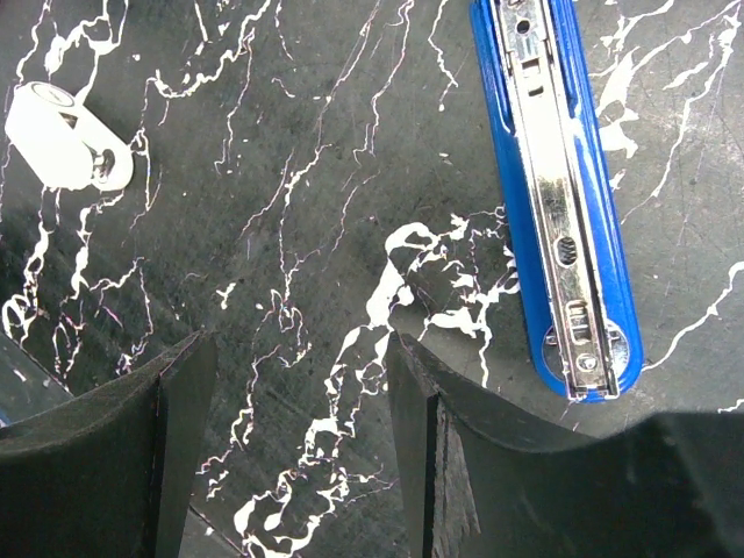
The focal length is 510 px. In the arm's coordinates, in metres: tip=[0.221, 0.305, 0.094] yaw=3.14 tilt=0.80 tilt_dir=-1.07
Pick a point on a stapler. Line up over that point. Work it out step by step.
Stapler: at (578, 301)
Spot straight below the gripper: (384, 293)
Error right in the picture ≈ 0.075 m
Error up in the picture ≈ 0.009 m
Picture right, in the arm's axes = (cos(yaw), sin(yaw)) = (cos(3.14), sin(3.14)) = (-1.000, 0.002)
Picture up, in the arm's axes = (-sin(yaw), cos(yaw)) = (-0.002, -1.000)
Move = error right × picture right + error up × picture up = 0.075 × (-1.000, 0.002) + 0.009 × (-0.002, -1.000) = (-0.075, -0.009) m
New position = tip + move = (0.221, 0.305) + (-0.075, -0.009) = (0.146, 0.296) m
Distance to move = √((-0.075)² + (-0.009)²) = 0.076 m
Lined up before moving (within 0.02 m)? 0.076 ≥ 0.02, so no
